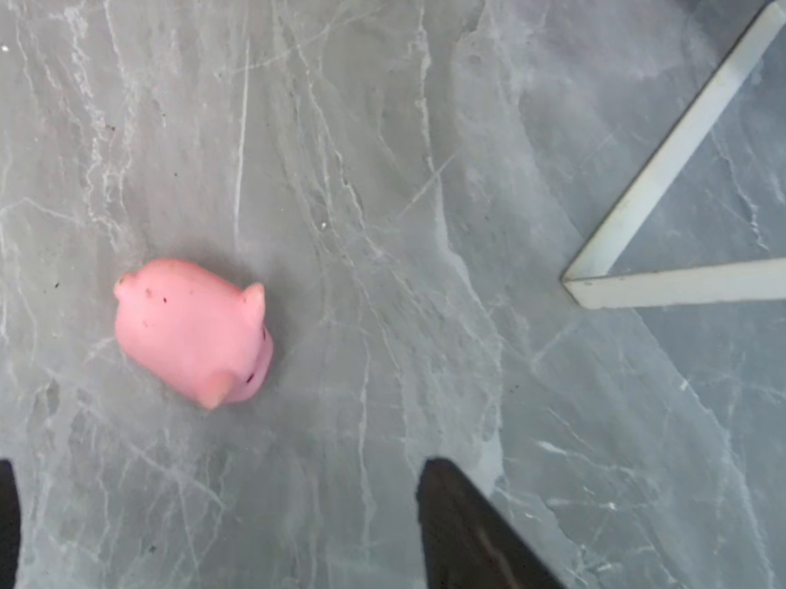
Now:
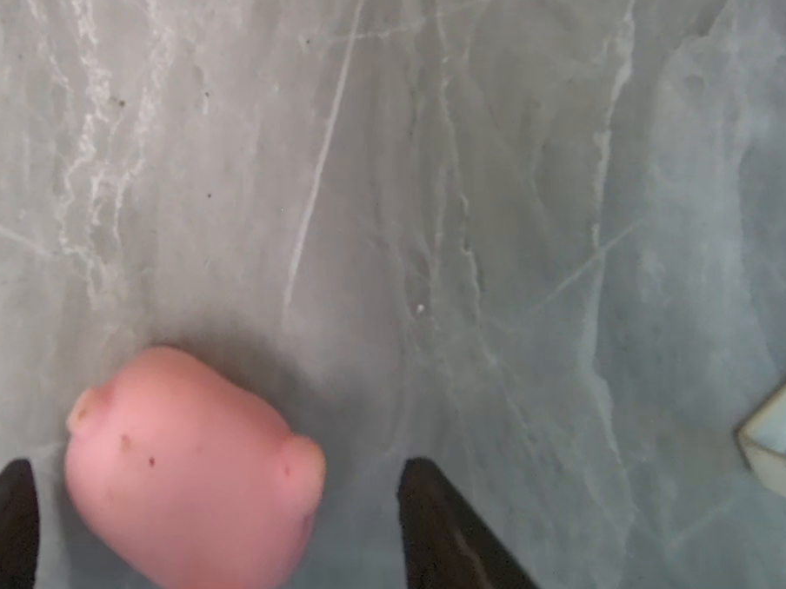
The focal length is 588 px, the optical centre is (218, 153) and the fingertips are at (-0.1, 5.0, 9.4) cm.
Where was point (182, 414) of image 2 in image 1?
[178, 276]
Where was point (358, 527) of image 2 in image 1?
[311, 372]
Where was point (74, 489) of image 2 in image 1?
[123, 334]
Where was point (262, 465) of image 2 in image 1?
[231, 301]
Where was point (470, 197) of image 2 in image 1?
[342, 152]
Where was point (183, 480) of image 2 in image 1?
[185, 310]
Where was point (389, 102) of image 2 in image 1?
[277, 102]
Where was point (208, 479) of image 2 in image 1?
[200, 309]
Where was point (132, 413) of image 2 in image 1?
[149, 278]
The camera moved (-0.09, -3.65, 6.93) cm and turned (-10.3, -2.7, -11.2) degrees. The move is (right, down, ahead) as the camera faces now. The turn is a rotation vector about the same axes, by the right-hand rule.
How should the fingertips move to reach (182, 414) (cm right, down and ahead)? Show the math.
Same point in image 1: (178, 276)
Lens distortion: small
Corrected for the turn = (178, 276) rotated by (10.3, 2.7, 11.2) degrees = (194, 162)
Shift in y = 162 - 414 = -252 px
Pixels from centre = 162 - 153 = 9 px
Depth = (focal length * move down - pixels from centre * move ahead) / shift = (588 * (-3.65) - 9 * 6.93) / (-252) = (-2146.2 - 62.37) / (-252) = -2208.57 / (-252) = 8.8 cm
Right of the camera ~ -0.5 cm
Down from the camera ~ 3.7 cm
Offset = (right, down, depth) - fingertips = (-0.5, 3.7, 8.8) - (-0.1, 5.0, 9.4) = (-0.4, -1.3, -0.6) cm
Between the fingers? maybe
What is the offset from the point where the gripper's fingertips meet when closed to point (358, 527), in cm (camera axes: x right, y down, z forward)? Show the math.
Same point in image 1: (311, 372)
Lens distortion: small
Corrected for the turn = (311, 372) rotated by (10.3, 2.7, 11.2) degrees = (302, 275)
Shift in y = 275 - 527 = -252 px
Pixels from centre = 275 - 153 = 122 px
Depth = (focal length * move down - pixels from centre * move ahead) / shift = (588 * (-3.65) - 122 * 6.93) / (-252) = (-2146.2 - 845.46) / (-252) = -2991.66 / (-252) = 11.9 cm
Right of the camera ~ 2.9 cm
Down from the camera ~ 7.1 cm
Offset = (right, down, depth) - fingertips = (2.9, 7.1, 11.9) - (-0.1, 5.0, 9.4) = (3.0, 2.1, 2.5) cm
Between the fingers? no
